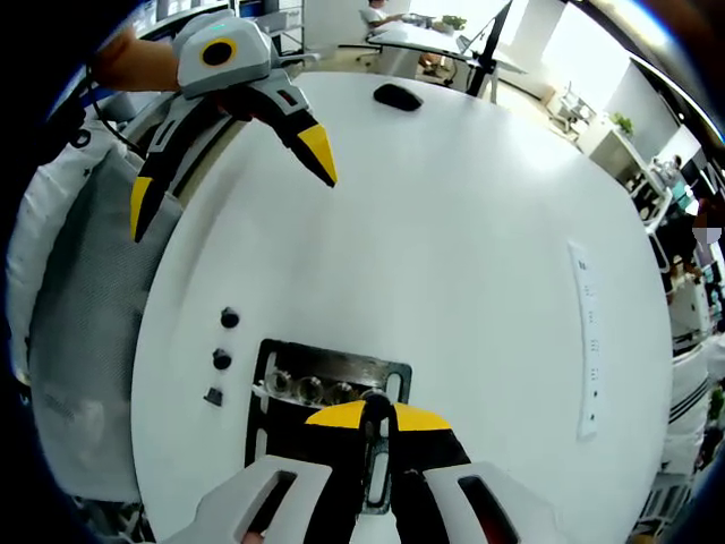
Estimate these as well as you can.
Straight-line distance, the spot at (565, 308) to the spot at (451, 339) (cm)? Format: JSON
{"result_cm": 18.5}
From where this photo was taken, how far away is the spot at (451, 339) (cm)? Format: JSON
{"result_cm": 22.0}
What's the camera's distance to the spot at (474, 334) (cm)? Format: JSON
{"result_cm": 22.4}
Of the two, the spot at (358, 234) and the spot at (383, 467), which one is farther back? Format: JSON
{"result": "spot at (358, 234)"}
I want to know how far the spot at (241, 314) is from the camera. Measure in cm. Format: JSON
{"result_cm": 20.7}
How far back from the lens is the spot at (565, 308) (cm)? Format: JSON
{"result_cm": 24.7}
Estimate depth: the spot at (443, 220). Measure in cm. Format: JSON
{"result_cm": 26.7}
